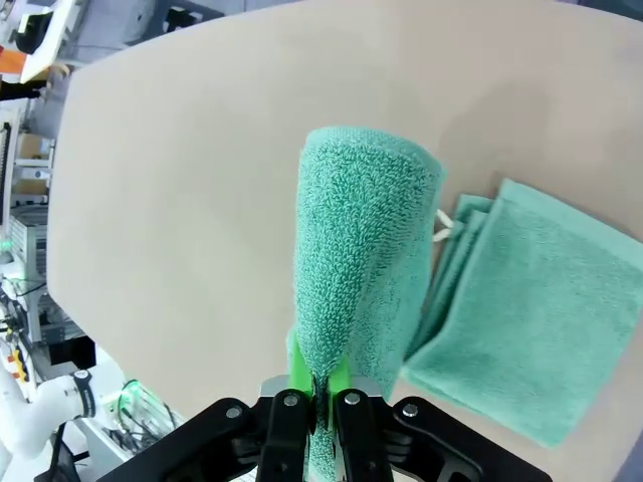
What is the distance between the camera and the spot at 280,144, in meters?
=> Close to 0.385 meters.
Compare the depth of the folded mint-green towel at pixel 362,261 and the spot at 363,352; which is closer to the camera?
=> It's the folded mint-green towel at pixel 362,261.
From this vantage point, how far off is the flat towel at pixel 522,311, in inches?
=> Somewhere near 10.0 inches.
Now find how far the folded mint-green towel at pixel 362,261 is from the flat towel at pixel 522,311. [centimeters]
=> I'd say 19.5 centimeters.
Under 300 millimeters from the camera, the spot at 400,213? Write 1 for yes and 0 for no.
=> 1
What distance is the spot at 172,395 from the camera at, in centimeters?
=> I'd say 51.4 centimeters.
